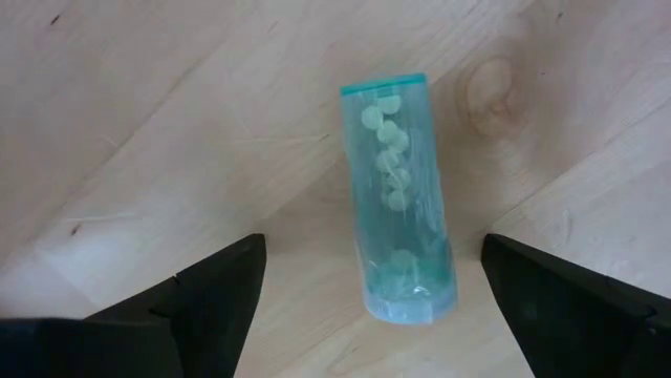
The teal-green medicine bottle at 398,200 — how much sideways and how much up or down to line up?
0.3 inches right and 0.8 inches up, then it's aligned.

